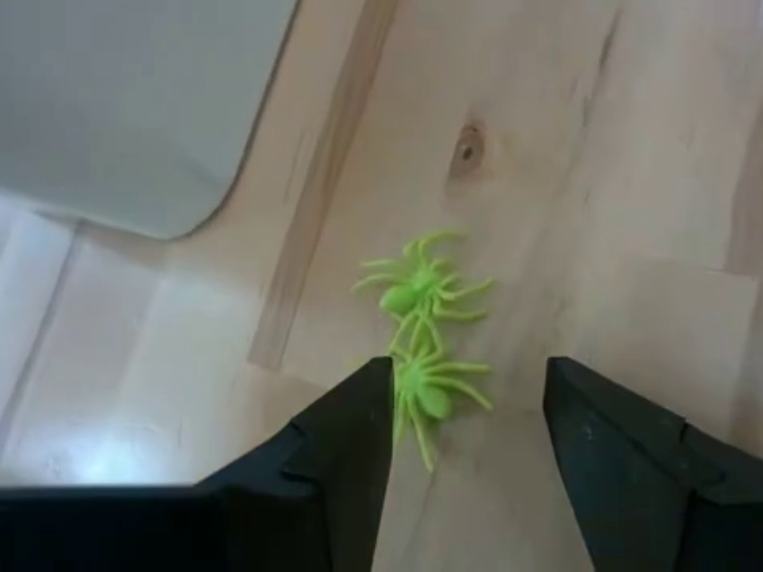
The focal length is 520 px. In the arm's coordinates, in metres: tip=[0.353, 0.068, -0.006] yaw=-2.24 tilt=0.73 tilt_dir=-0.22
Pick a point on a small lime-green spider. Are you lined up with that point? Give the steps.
Small lime-green spider: at (423, 277)
Where the gripper would land, going straight down: (481, 383)
Gap right in the picture ≈ -0.013 m
Gap up in the picture ≈ 0.026 m
Picture right, in the arm's axes = (cos(yaw), sin(yaw)) = (cos(-2.24), sin(-2.24)) = (-0.620, -0.784)
Picture up, in the arm's axes = (-sin(yaw), cos(yaw)) = (0.784, -0.620)
Move = gap right * picture right + gap up * picture up = -0.013 * (-0.620, -0.784) + 0.026 * (0.784, -0.620) = (0.028, -0.006) m
New position = tip + move = (0.353, 0.068) + (0.028, -0.006) = (0.381, 0.062) m
Length of the move = sqrt(0.028^2 + (-0.006)^2) = 0.029 m
Lined up (within 0.02 m)? 0.029 >= 0.02, so no
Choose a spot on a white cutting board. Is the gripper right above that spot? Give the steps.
White cutting board: at (88, 100)
Where the gripper would land, going straight down: (481, 383)
Gap right in the picture ≈ -0.071 m
Gap up in the picture ≈ 0.060 m
Picture right, in the arm's axes = (cos(yaw), sin(yaw)) = (cos(-2.24), sin(-2.24)) = (-0.620, -0.784)
Picture up, in the arm's axes = (-sin(yaw), cos(yaw)) = (0.784, -0.620)
Move = gap right * picture right + gap up * picture up = -0.071 * (-0.620, -0.784) + 0.060 * (0.784, -0.620) = (0.091, 0.018) m
New position = tip + move = (0.353, 0.068) + (0.091, 0.018) = (0.444, 0.086) m
Length of the move = sqrt(0.091^2 + 0.018^2) = 0.093 m
Lined up (within 0.02 m)? 0.093 >= 0.02, so no
